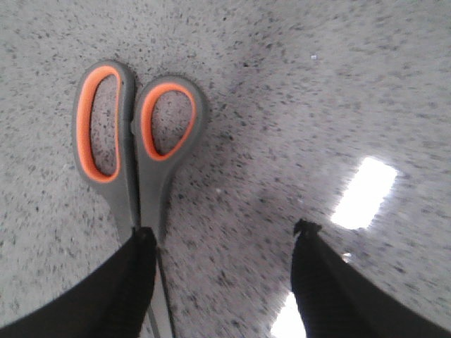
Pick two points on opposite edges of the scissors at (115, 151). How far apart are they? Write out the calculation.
Real span ≈ 6.4 cm
Endpoints: (72, 141), (177, 166)
Apparent span = √((177 − 72)² + (166 − 141)²) = 108 px
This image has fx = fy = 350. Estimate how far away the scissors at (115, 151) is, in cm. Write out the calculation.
Depth = focal length × real span ÷ apparent span = 350 × 6.4 ÷ 108 = 20.7 cm
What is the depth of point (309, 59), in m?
0.190
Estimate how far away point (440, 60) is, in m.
0.180
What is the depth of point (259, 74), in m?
0.193
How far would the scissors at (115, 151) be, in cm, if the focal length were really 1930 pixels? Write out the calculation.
Depth = focal length × real span ÷ apparent span = 1930 × 6.4 ÷ 108 = 114.4 cm
